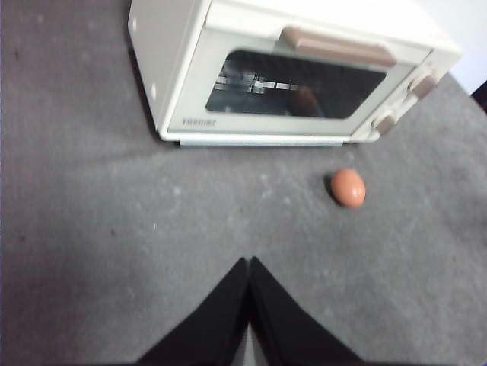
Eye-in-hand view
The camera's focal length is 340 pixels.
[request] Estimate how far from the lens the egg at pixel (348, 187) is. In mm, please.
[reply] Approximately 482 mm.
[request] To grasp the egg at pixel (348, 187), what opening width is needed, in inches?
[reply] 1.9 in
